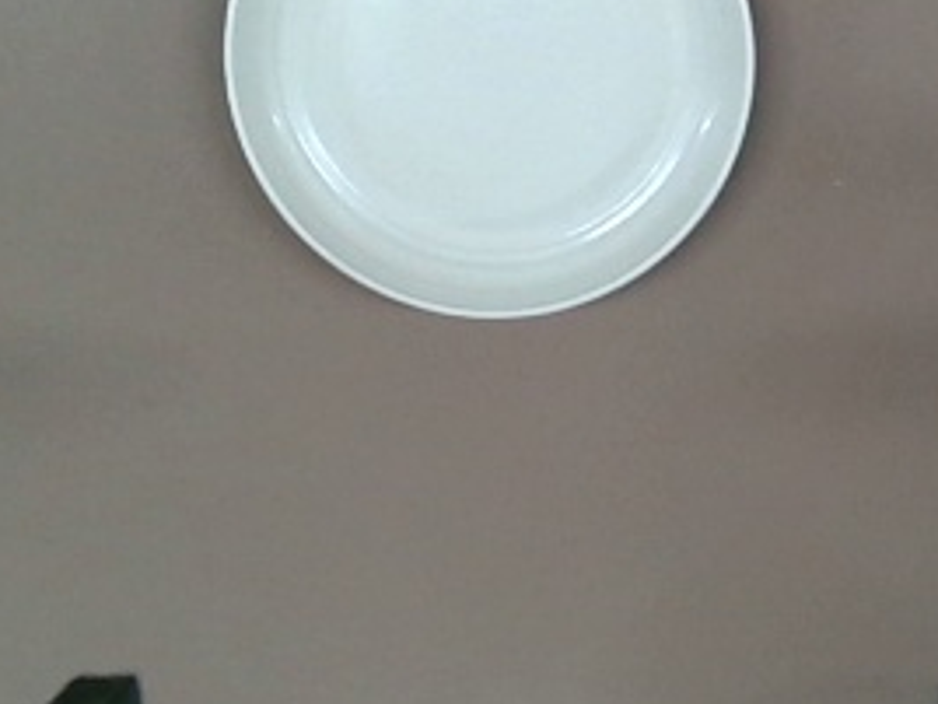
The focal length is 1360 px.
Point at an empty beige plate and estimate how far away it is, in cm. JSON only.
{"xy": [491, 50], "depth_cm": 52.8}
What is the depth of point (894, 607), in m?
0.60
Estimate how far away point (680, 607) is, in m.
0.60
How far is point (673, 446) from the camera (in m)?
0.58
